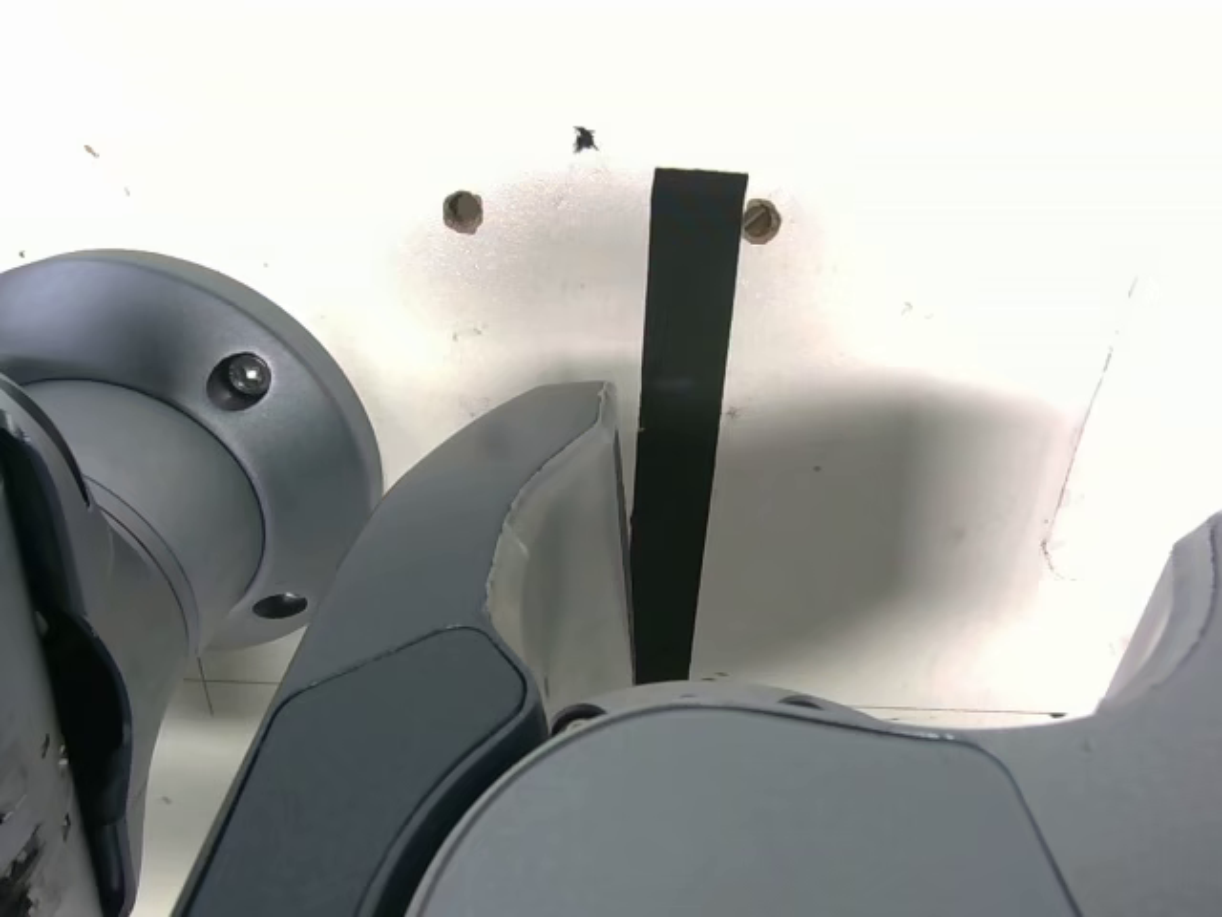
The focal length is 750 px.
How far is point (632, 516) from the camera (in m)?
0.195
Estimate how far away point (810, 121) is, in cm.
15.3
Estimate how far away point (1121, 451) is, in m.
0.189
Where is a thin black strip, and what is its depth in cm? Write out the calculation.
Position in the image: (684, 411)
Opposite edges: (640, 422), (718, 431)
Apparent size = sqrt((718 - 640)^2 + (431 - 422)^2) = 79 px
Real size: about 1.9 cm
Depth = focal length * real size / apparent size = 750 * 1.9 / 79 = 18.0 cm
